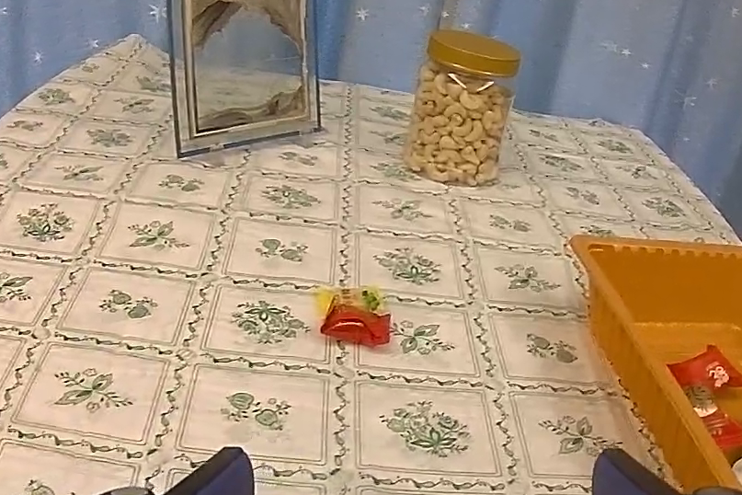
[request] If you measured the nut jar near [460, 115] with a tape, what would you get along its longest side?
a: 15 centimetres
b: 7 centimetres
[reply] a
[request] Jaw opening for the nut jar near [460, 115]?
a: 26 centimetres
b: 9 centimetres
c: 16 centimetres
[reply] b
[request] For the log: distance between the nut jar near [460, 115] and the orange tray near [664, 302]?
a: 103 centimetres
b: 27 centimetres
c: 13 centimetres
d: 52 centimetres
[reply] b
